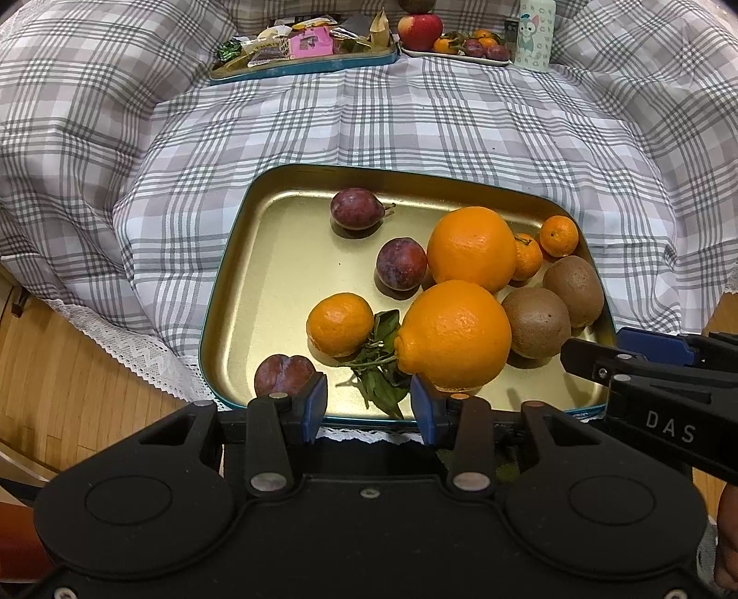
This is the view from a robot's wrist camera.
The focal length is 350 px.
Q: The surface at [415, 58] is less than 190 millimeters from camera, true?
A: No.
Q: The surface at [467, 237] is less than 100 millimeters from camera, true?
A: No.
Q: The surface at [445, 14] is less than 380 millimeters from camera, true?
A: No.
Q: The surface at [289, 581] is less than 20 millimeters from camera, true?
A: No.
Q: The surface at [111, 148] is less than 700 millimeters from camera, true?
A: Yes.
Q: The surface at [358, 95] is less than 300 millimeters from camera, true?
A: No.
